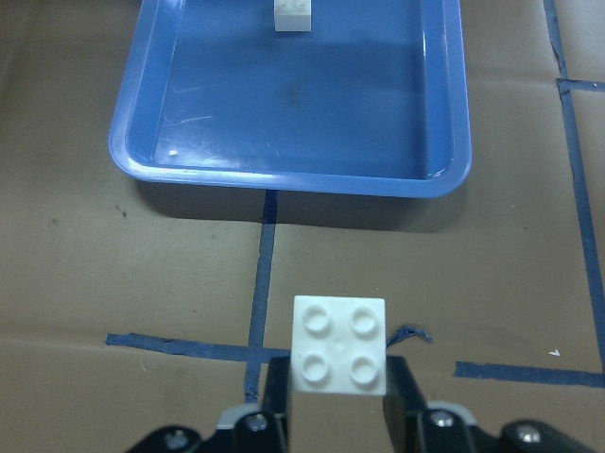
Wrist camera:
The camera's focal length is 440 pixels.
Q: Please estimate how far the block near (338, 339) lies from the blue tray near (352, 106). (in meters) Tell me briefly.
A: Roughly 0.260 m.
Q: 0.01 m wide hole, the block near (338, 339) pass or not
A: No
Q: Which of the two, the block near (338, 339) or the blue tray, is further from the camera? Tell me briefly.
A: The blue tray is further.
